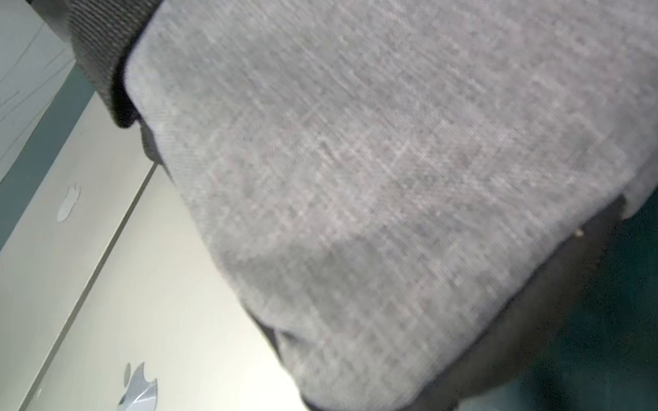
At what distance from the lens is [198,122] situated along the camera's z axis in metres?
0.105

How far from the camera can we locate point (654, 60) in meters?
0.060

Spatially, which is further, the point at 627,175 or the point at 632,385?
the point at 632,385

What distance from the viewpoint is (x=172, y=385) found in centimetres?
20.7

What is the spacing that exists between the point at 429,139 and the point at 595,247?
0.035 metres

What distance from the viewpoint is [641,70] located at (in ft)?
0.200

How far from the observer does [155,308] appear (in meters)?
0.239

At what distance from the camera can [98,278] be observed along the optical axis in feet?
0.974

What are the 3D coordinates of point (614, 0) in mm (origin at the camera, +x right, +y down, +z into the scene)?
(54, -36, 64)

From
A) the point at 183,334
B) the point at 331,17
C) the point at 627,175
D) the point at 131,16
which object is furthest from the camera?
the point at 183,334

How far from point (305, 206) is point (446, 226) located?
2.8cm

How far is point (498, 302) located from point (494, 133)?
0.093ft

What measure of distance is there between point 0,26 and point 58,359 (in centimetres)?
48.9

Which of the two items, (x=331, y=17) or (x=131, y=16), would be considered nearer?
(x=331, y=17)

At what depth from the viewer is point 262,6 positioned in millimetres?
103

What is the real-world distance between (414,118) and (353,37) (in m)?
0.025

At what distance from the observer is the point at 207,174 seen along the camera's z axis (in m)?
0.097

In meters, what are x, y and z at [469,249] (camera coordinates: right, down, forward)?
(0.025, 0.007, 0.067)

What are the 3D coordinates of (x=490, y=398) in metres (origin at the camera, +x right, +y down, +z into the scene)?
(0.048, 0.052, 0.114)

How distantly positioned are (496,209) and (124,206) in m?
0.300

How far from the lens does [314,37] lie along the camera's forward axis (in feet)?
0.302

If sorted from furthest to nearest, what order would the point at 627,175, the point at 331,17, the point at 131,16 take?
the point at 131,16
the point at 331,17
the point at 627,175
